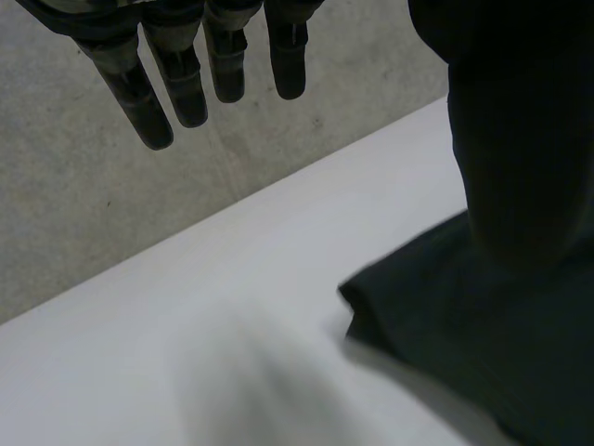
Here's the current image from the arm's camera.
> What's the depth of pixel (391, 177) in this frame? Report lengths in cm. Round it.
~56 cm
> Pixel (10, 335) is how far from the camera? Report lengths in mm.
~525 mm
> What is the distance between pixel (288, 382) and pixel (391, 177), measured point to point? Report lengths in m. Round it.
~0.37 m
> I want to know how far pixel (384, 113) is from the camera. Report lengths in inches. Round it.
~33 in
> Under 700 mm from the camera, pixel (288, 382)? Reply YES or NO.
YES
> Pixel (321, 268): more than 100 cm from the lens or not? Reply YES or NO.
NO
